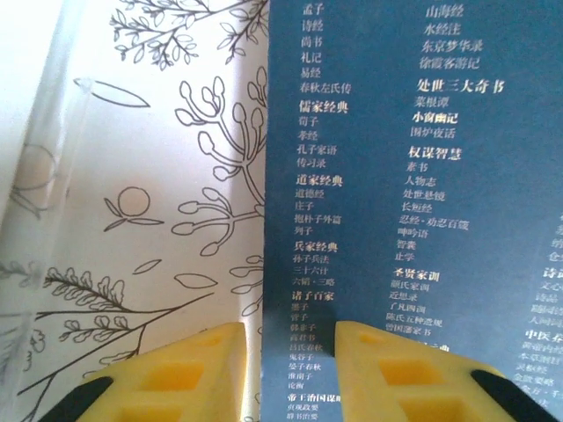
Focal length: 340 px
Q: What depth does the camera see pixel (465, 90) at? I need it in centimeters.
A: roughly 8.0 centimeters
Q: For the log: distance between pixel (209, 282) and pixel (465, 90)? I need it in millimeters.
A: roughly 79 millimeters
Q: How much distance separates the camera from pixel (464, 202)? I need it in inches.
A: roughly 3.4 inches
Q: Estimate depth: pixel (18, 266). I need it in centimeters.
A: roughly 6.7 centimeters
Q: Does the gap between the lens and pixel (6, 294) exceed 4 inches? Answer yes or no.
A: no
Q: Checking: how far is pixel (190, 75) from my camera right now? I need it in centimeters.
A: roughly 7.7 centimeters
